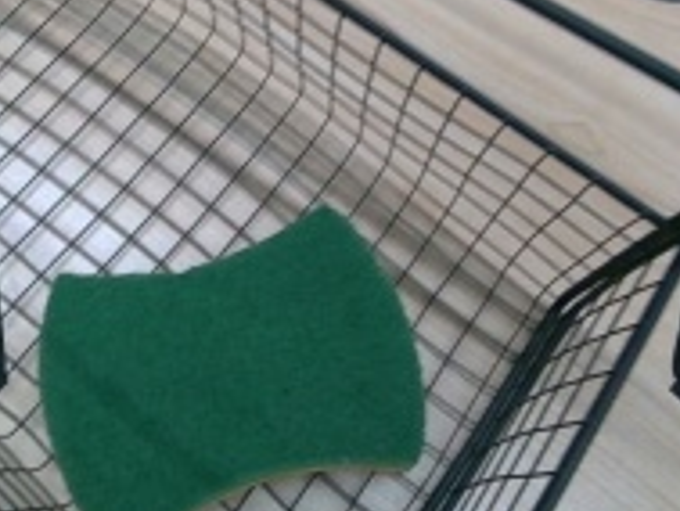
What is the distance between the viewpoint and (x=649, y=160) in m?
0.284

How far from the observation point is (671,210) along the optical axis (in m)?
0.279

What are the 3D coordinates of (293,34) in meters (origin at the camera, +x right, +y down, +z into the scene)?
(-0.018, -0.082, 0.283)

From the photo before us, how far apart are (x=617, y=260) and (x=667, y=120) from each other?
0.099 m

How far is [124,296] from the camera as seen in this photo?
0.214m

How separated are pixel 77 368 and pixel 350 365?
7.3 cm

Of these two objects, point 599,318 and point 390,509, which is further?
point 599,318

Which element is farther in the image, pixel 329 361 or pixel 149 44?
pixel 149 44

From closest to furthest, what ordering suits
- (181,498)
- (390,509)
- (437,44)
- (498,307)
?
1. (181,498)
2. (390,509)
3. (498,307)
4. (437,44)

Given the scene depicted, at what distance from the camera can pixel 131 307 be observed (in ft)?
0.699

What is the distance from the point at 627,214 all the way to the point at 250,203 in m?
0.129

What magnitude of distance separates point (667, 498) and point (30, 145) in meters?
0.226

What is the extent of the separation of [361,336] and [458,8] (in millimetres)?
145

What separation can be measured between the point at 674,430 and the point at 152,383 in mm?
157

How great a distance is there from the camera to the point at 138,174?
254 millimetres

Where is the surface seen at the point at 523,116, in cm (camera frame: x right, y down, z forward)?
(6.5, -5.0, 28.5)

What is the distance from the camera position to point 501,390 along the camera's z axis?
24.5 cm

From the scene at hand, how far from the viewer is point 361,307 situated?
0.222 meters

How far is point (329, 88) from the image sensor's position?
27.6 cm

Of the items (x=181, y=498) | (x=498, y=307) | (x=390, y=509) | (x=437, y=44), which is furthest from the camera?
(x=437, y=44)

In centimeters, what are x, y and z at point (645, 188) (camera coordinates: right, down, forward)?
(10.5, -2.4, 28.0)

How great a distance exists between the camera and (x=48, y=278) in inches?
9.38

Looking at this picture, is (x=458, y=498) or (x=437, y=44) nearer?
(x=458, y=498)
